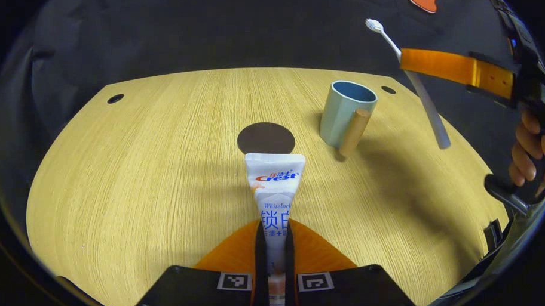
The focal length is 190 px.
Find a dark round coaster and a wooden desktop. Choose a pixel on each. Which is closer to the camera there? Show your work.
Dark round coaster: pixel (266, 138), depth ≈ 30.2 cm
Wooden desktop: pixel (142, 172), depth ≈ 22.5 cm
Comparison: 22.5 < 30.2
Closer to the camera: wooden desktop
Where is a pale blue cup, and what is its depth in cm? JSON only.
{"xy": [345, 109], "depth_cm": 24.4}
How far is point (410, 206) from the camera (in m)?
0.213
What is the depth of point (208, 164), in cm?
25.3
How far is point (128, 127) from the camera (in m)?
0.293
